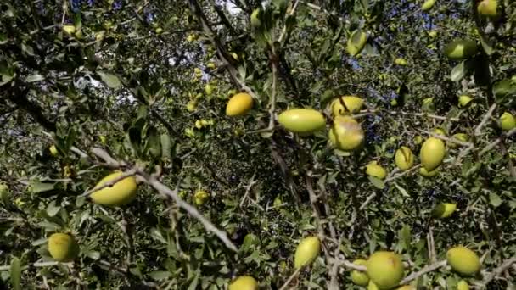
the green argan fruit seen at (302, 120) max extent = 32 mm
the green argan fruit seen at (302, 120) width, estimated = 16 mm
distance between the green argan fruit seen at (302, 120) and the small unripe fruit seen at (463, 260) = 155 mm
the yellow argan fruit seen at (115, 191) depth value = 508 mm
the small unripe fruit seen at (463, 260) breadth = 18 mm
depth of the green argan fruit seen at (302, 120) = 511 mm
